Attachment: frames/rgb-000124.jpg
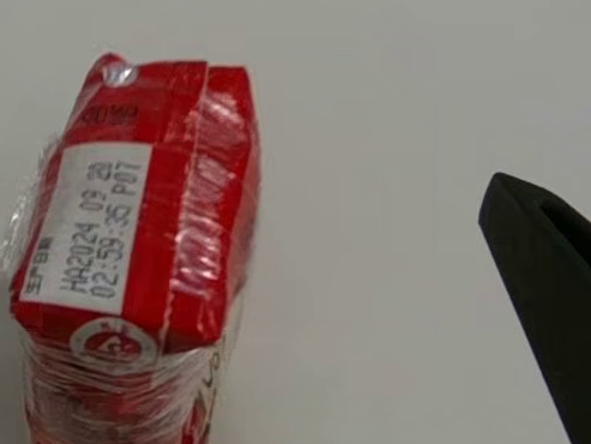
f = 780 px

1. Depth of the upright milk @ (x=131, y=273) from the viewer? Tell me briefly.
About 10 centimeters.
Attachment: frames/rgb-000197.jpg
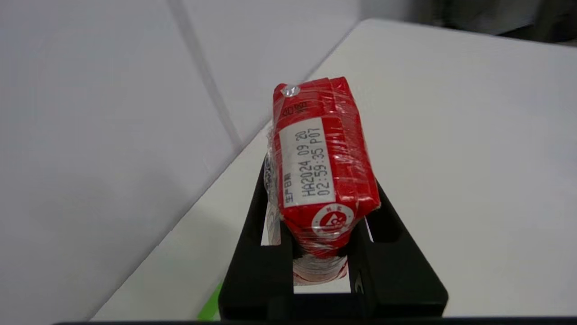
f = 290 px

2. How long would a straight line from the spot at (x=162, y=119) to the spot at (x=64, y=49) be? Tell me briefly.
Estimated: 11 centimeters.
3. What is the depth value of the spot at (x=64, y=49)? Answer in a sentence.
The camera is 23 centimeters from the spot at (x=64, y=49).
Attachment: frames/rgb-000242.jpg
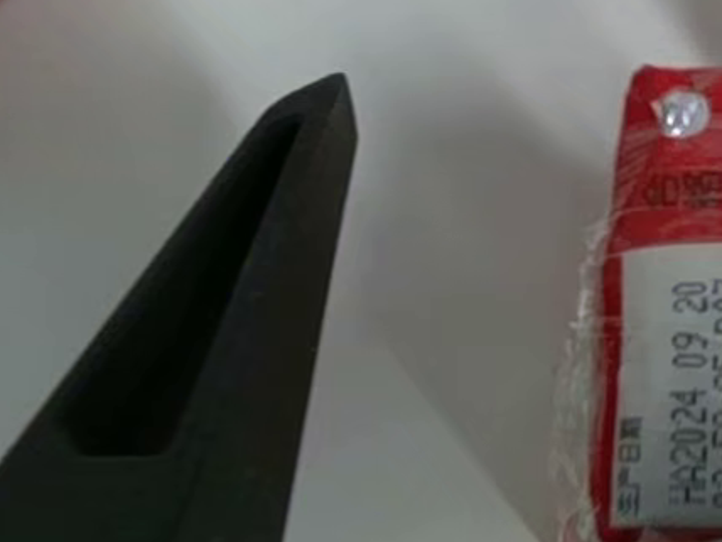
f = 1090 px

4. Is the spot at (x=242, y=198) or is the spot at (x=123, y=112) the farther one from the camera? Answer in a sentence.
The more distant is the spot at (x=123, y=112).
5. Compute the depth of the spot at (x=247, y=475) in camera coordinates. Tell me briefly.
9 centimeters or so.
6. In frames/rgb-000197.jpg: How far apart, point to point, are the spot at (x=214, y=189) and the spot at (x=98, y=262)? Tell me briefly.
Looks like 16 centimeters.
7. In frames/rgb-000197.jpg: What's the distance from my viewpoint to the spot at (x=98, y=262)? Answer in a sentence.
The depth is 31 centimeters.
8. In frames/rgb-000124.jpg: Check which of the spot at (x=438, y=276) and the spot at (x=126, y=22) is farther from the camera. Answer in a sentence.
The spot at (x=126, y=22), it's more distant.
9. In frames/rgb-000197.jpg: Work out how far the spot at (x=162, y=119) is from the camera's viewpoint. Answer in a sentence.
It's about 32 centimeters away.
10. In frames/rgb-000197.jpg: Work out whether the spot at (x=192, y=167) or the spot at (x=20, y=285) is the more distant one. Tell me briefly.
The spot at (x=192, y=167), I'd say.
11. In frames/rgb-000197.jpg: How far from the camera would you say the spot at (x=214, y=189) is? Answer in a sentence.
It's about 40 centimeters away.
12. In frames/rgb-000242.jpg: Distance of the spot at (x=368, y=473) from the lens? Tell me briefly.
Maybe 18 centimeters.
